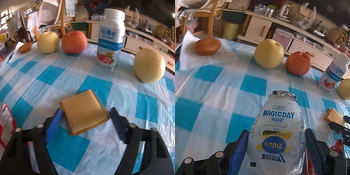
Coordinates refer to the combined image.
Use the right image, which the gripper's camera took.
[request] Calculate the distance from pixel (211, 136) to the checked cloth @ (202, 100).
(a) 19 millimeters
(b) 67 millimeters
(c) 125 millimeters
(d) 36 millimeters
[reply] b
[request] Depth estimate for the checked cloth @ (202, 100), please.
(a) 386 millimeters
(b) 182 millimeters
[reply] b
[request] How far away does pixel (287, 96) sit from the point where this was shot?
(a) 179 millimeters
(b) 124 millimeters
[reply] b
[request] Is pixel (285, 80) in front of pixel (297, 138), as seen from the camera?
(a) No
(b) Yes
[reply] a
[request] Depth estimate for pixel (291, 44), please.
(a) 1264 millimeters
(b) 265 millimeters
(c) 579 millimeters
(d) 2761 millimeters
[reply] a
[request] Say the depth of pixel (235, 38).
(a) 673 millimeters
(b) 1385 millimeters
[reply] b
